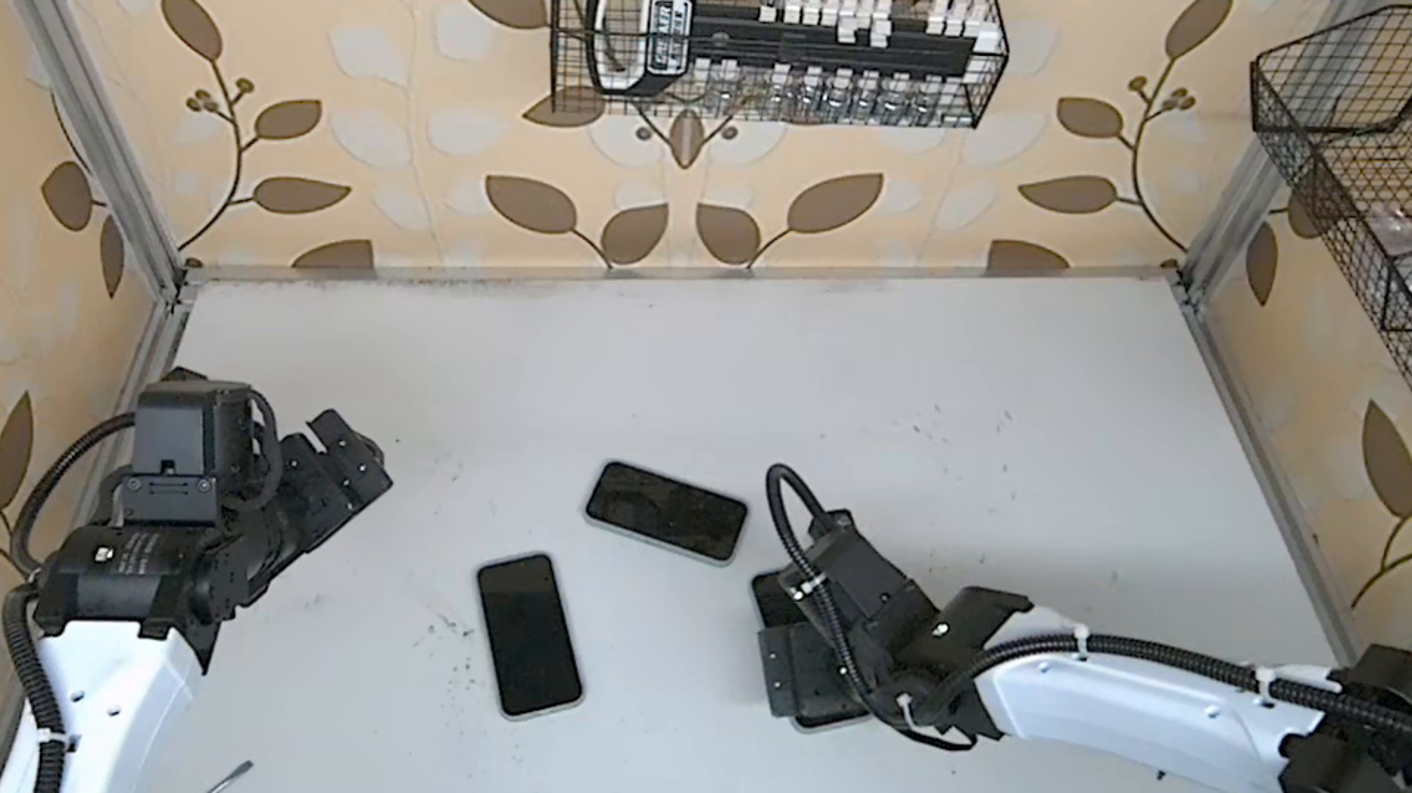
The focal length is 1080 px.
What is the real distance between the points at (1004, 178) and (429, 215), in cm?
62.7
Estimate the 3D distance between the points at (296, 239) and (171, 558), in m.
0.77
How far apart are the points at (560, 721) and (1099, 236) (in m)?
0.80
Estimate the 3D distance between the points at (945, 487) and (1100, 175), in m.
0.38
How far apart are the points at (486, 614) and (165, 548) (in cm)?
45.8
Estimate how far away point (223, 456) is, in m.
0.59
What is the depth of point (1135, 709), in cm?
53.3
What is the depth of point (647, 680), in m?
0.92
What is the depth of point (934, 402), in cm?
110.9
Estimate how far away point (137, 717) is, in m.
0.47
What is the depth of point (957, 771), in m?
0.87
